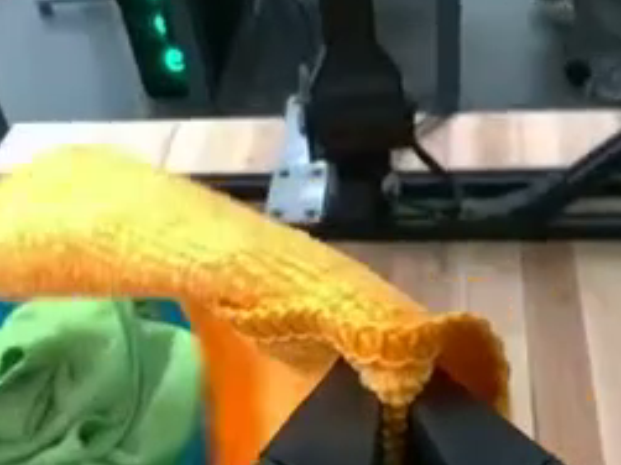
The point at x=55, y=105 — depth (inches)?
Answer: 99.8 inches
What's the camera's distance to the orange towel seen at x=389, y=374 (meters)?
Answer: 0.093 meters
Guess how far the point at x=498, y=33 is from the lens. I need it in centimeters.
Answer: 251.0 centimeters
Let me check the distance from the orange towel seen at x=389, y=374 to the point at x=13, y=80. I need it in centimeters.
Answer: 282.5 centimeters
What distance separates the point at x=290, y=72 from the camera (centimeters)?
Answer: 235.9 centimeters
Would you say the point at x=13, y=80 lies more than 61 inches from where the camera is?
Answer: yes
